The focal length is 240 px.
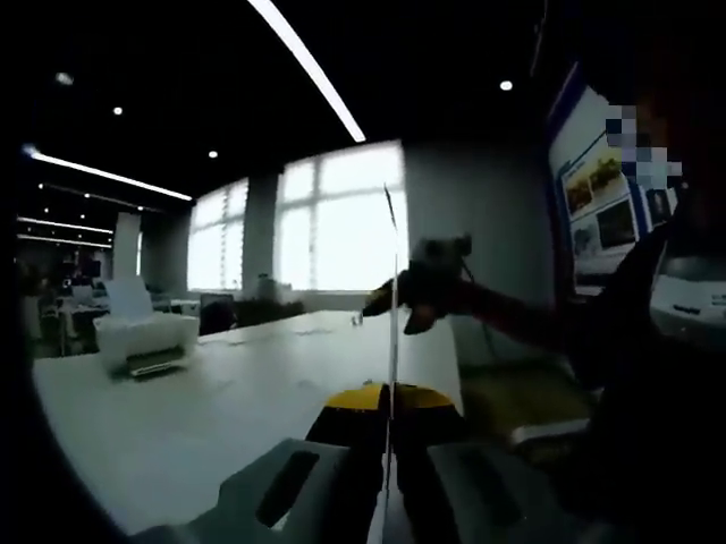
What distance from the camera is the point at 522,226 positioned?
212.8 centimetres

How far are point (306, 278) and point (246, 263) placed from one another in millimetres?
1074

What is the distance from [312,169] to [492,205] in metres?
2.224

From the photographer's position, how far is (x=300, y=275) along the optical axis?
278.1 cm

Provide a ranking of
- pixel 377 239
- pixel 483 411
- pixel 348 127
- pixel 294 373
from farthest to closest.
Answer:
pixel 377 239, pixel 348 127, pixel 483 411, pixel 294 373

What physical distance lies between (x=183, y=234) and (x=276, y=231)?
8.990 ft

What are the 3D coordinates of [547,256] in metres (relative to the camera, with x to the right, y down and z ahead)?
(1.676, -0.162, 2.040)

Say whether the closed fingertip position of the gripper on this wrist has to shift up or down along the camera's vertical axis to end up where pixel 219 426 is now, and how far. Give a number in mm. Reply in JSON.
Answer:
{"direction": "down", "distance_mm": 235}

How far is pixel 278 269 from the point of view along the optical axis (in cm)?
285.7

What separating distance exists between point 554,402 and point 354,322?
69.12 inches

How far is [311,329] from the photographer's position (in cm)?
131.3

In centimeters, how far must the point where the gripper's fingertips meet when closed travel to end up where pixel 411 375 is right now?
55.8

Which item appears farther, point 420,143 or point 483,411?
point 420,143

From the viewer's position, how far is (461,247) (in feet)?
1.113

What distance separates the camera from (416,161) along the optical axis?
246.5 centimetres

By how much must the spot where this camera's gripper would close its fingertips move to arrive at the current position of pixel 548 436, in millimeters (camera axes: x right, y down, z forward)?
(327, 273, 177)

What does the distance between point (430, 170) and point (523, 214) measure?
1.105 meters

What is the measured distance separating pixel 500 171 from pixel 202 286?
15.463 ft

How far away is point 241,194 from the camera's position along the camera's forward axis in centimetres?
312.4

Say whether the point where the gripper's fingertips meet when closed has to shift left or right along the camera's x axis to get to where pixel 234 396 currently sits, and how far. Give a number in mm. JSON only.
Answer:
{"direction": "left", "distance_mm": 351}

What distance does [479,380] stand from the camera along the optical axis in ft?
7.017

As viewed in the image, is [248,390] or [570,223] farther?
[570,223]

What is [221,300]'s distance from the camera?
2157mm

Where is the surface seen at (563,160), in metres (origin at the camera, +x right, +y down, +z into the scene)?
(1.594, -0.995, 1.506)

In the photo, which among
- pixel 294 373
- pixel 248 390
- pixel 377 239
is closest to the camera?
pixel 248 390

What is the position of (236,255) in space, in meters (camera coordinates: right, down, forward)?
(-2.177, -0.250, 3.068)

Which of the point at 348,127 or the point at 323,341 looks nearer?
the point at 323,341
